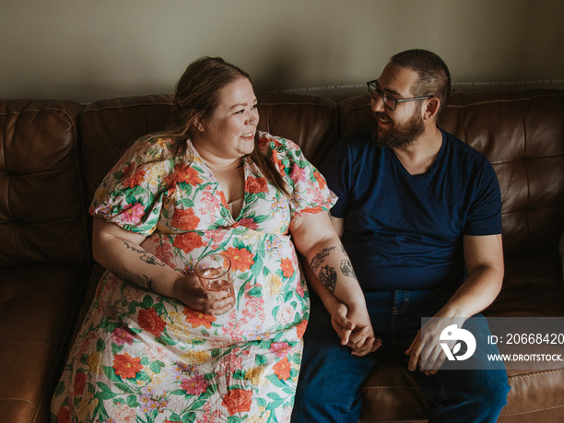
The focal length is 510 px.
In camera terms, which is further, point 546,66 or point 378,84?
point 546,66

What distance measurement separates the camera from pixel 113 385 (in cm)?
142

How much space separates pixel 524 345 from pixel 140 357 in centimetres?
120

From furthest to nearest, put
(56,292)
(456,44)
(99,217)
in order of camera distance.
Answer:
(456,44), (56,292), (99,217)

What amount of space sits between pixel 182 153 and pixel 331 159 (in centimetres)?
52

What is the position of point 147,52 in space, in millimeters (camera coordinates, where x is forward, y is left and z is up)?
(2202, 583, 693)

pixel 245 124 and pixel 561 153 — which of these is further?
pixel 561 153

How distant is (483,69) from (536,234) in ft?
2.60

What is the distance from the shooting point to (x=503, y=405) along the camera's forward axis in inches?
58.2

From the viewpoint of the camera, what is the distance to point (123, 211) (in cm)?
155

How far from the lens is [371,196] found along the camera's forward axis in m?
1.75

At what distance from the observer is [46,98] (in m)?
2.27

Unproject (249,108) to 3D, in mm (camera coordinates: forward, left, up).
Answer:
(1628, 105, 331)

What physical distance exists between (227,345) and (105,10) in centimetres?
149

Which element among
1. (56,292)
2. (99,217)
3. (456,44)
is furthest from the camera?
(456,44)

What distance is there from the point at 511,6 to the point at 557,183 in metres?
0.80

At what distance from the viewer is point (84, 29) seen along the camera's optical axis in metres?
2.14

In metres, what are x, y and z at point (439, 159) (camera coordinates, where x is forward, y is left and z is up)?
(1.74, -0.54, 0.18)

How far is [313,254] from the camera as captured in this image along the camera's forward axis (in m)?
1.71

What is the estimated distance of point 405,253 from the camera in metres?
1.76

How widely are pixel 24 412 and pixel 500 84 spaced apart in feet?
7.44

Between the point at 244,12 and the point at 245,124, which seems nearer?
the point at 245,124

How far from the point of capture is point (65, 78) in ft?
7.34
